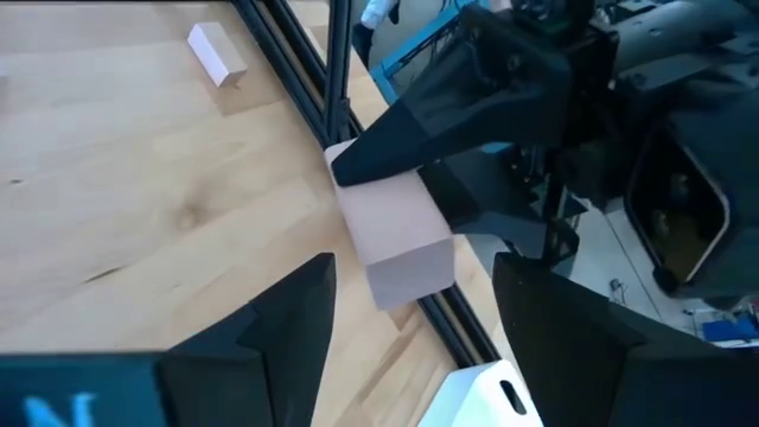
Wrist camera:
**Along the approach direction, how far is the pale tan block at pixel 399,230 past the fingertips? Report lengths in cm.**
1.9cm or so.

